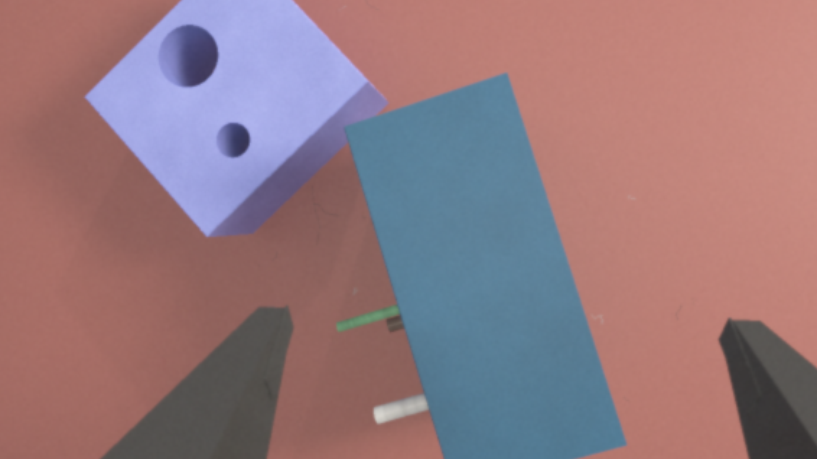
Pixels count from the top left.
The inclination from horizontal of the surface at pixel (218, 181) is 0 deg.
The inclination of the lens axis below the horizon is 81 deg.
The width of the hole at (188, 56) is 1.1 inches.
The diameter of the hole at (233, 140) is 0.6 inches.
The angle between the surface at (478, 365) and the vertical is 90 deg.
